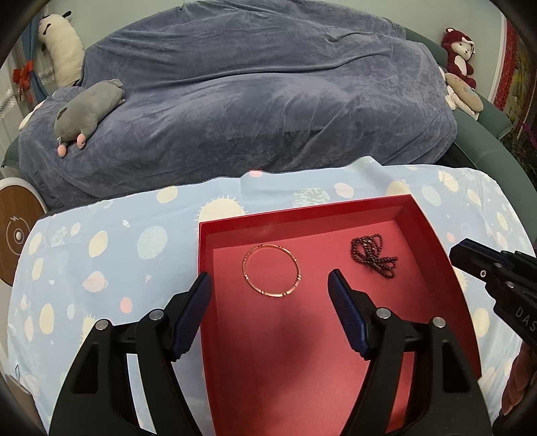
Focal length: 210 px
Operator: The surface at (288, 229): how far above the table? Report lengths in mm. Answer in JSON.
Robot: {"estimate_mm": 18}
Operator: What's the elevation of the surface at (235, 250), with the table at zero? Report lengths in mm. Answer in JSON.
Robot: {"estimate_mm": 0}
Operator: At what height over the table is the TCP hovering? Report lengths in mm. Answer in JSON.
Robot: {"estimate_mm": 73}
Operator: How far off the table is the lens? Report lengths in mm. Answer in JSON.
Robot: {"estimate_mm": 198}
